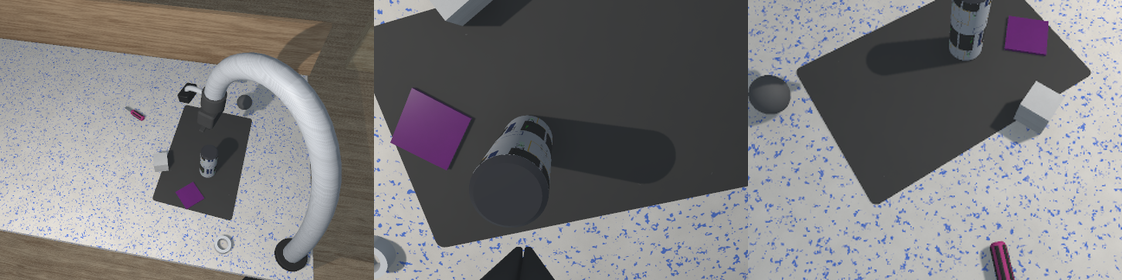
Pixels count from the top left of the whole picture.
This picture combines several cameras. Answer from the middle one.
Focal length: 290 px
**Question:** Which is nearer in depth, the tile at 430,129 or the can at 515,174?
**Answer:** Pretty sure it's the can.

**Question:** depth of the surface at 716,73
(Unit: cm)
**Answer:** Around 29.9 cm.

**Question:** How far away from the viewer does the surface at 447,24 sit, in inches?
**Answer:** Close to 11.1 in.

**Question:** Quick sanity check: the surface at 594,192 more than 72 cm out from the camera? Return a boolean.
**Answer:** False

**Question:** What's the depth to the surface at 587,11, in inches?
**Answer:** 11.1 in from the camera.

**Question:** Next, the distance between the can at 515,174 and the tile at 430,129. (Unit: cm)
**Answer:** About 17.0 cm, straight-line.

